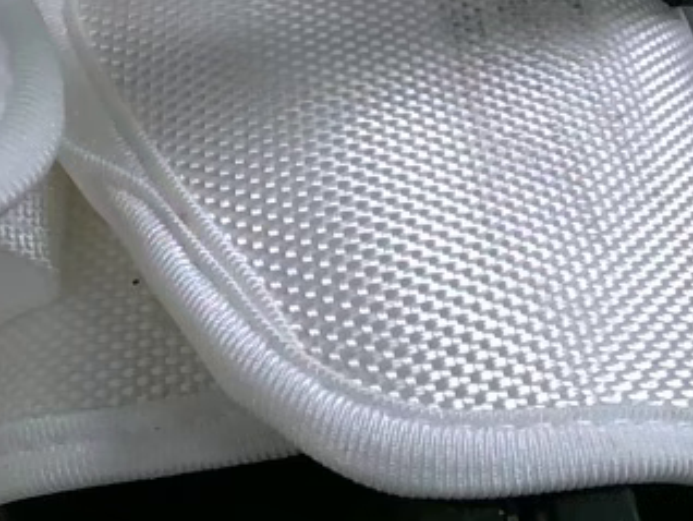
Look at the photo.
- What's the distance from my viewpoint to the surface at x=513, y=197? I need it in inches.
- 3 in
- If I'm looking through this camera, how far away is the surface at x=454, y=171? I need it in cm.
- 8 cm
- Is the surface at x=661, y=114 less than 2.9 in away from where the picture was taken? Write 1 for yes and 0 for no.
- 0
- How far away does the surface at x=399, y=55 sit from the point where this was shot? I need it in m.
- 0.09 m
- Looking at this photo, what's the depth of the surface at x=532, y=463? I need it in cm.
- 6 cm
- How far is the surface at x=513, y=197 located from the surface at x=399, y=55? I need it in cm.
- 2 cm
